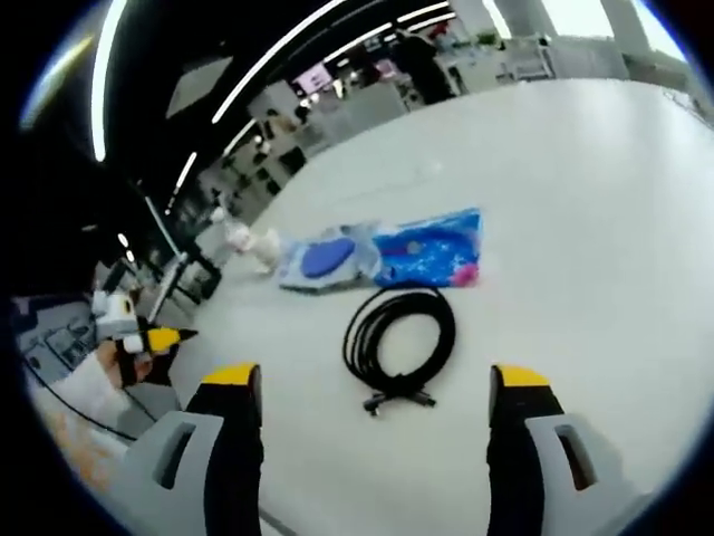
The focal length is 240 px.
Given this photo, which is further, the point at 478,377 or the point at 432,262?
the point at 432,262

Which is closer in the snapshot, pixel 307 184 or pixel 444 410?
pixel 444 410

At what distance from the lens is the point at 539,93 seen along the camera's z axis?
16.91 inches

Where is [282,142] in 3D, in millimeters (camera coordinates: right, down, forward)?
(-1204, -1661, 2859)

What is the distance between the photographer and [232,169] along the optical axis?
396.4cm

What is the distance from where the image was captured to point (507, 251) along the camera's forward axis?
0.22 m

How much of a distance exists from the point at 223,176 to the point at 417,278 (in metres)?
5.19

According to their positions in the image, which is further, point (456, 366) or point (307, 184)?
point (307, 184)

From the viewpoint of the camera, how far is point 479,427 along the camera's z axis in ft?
0.43

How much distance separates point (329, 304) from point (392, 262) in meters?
0.10

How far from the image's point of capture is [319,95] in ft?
9.48

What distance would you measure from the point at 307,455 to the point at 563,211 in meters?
0.39

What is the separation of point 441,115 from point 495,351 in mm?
702

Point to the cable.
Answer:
(399,338)

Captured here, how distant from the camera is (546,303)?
0.16 meters

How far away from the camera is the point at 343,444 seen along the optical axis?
0.17 m

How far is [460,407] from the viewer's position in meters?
0.15

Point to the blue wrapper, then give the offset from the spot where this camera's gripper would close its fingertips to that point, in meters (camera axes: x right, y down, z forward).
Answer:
[430, 248], offset (0.057, -0.070, 0.134)

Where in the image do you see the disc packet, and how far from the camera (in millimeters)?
(324,256), 375 millimeters

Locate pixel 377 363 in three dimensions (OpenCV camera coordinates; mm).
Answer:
(8, 94, 204)
